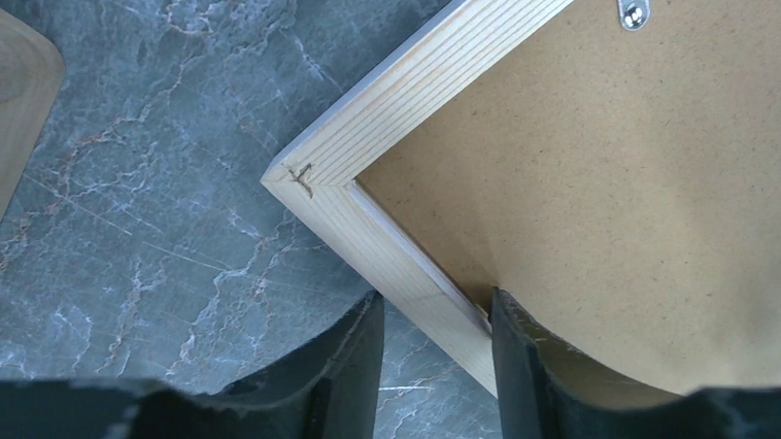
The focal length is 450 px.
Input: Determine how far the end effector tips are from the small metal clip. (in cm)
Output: ~9.9 centimeters
